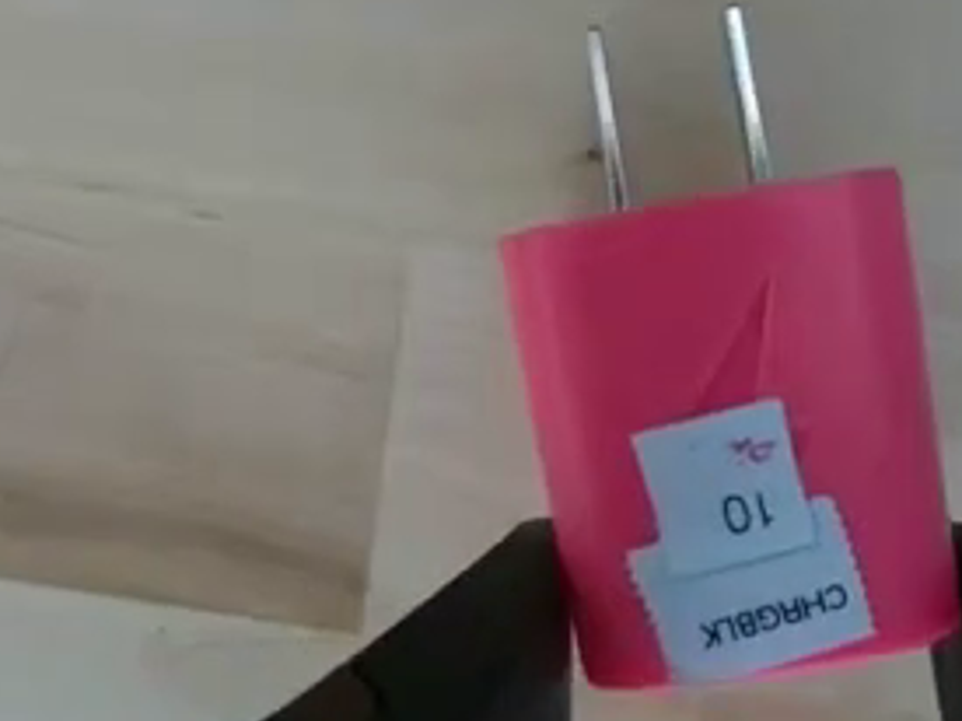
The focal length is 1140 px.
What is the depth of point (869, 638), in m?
0.08
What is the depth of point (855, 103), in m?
0.12
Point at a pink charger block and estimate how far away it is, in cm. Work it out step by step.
Location: (718, 320)
Edge pixels: (698, 202), (777, 675)
Span in pixels = √((777 − 698)² + (675 − 202)²) = 480 px
Physical span ≈ 3.5 cm
Distance from the camera = focal length × physical span / span in pixels = 1140 × 3.5 / 480 = 8.3 cm
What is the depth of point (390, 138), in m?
0.12
